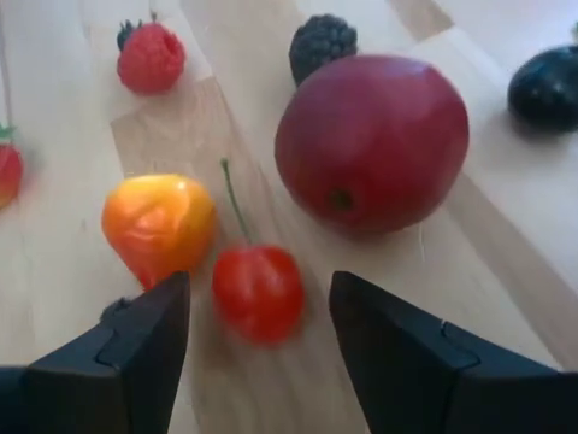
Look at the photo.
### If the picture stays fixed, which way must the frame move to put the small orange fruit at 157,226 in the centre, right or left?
left

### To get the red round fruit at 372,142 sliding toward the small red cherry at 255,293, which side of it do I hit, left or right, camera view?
right

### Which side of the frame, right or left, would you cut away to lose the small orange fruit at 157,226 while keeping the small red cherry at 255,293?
left

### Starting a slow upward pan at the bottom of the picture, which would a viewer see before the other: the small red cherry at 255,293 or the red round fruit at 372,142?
the small red cherry

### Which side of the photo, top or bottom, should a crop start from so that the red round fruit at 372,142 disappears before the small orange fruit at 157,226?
top

